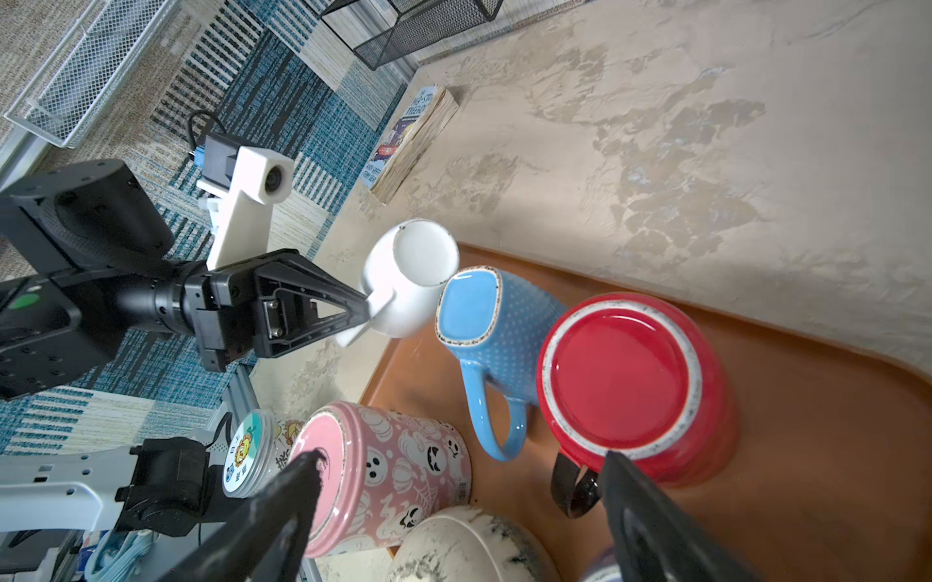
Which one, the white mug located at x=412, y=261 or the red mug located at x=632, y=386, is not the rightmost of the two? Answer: the white mug
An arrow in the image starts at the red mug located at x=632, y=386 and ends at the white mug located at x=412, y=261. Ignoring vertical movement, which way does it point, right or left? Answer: left
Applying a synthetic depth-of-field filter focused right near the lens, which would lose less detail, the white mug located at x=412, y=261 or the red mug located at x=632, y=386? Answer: the red mug
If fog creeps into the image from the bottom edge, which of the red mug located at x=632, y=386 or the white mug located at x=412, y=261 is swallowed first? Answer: the red mug
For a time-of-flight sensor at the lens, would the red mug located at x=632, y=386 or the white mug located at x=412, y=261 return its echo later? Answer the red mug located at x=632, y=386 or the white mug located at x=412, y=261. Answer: the white mug
